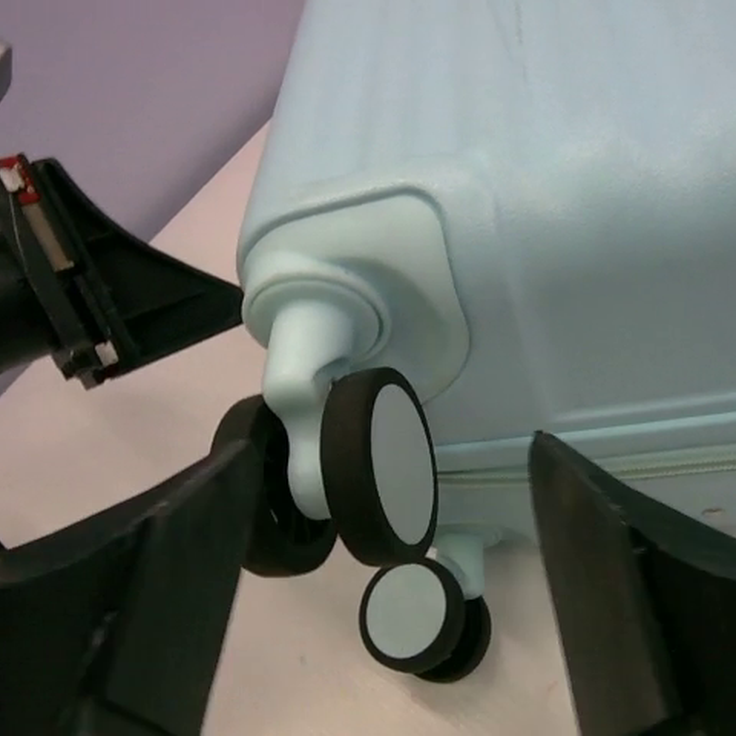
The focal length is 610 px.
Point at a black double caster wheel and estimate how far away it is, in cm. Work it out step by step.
Location: (422, 629)
Edges: (409, 673), (443, 568)
Size in the image = √((443 - 409)² + (673 - 568)²) = 110 px
True size ≈ 4.7 cm
Distance = focal length · true size / size in the image = 610 · 4.7 / 110 = 26.1 cm
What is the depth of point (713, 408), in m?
0.18
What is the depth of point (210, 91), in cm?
69.6
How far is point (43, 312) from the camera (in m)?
0.25
